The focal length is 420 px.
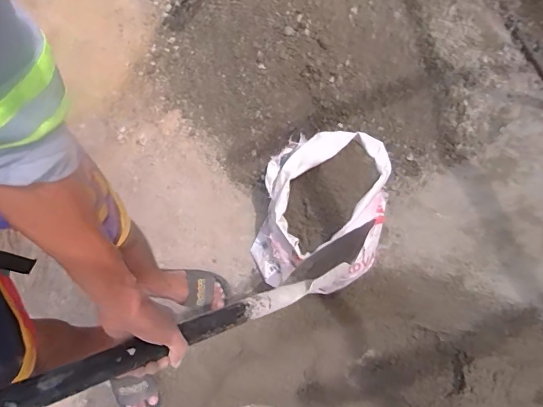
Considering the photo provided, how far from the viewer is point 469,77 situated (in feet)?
4.67

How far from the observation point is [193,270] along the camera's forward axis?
3.733 ft

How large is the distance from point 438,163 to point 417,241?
0.28m

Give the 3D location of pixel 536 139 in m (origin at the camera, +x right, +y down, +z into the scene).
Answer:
(0.874, -0.210, 1.366)

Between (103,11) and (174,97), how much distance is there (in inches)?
20.21

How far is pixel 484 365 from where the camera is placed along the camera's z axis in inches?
40.08

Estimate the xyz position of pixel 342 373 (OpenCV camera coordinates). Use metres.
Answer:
(0.183, 0.440, 1.075)

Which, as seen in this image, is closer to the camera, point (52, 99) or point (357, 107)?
point (52, 99)

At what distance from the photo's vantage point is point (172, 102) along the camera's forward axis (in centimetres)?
144.4

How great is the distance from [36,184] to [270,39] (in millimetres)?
1072

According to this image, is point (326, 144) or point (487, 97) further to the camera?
point (487, 97)

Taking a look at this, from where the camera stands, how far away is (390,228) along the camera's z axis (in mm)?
1241

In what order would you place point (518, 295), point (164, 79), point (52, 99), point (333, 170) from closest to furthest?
point (52, 99), point (333, 170), point (518, 295), point (164, 79)

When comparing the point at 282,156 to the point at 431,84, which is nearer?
the point at 282,156

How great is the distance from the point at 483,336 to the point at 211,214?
0.80m

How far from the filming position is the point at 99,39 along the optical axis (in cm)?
155.0

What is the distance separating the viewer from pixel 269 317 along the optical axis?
3.683 ft

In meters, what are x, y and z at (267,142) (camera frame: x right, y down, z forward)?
(-0.013, -0.194, 1.319)

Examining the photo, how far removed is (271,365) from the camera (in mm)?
1071

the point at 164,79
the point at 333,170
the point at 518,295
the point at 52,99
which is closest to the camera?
the point at 52,99

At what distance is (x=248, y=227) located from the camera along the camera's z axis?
1207 millimetres

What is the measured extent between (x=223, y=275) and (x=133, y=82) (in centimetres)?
81.1

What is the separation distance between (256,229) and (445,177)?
613 millimetres
